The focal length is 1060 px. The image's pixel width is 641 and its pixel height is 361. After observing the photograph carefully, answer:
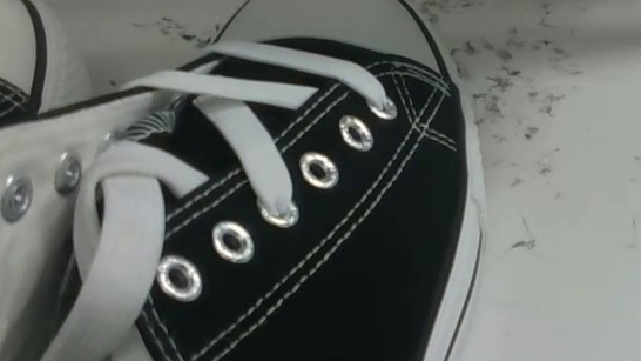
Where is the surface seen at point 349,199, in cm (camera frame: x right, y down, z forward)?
(0.7, 0.5, 26.9)

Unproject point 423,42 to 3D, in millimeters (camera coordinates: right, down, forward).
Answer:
(32, -42, 331)

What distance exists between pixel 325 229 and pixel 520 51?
171 mm

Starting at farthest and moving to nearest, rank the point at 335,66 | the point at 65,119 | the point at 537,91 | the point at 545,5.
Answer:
1. the point at 545,5
2. the point at 537,91
3. the point at 335,66
4. the point at 65,119

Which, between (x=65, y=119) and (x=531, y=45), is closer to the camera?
(x=65, y=119)

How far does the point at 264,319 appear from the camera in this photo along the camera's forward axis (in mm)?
235

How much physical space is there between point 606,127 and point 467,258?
0.092 meters

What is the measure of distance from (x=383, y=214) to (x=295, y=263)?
0.035 metres

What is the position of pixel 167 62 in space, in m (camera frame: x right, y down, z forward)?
(-0.058, -0.045, 0.432)

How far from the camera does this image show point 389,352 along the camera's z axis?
0.254m

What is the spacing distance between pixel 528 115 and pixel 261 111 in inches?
5.10

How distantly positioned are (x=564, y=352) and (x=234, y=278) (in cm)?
10.2

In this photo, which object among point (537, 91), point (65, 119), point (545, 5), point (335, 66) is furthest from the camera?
point (545, 5)

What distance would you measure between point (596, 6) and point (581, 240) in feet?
0.442

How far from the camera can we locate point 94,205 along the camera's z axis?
23.2 cm

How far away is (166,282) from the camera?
0.225 meters

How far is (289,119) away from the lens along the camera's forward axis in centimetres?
27.6

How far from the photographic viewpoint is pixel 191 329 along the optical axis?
8.81 inches

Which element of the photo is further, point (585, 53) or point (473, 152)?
point (585, 53)

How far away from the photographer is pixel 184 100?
0.888 ft

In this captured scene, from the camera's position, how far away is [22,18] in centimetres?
36.1

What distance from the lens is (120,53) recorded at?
17.42 inches

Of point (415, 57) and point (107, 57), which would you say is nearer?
point (415, 57)
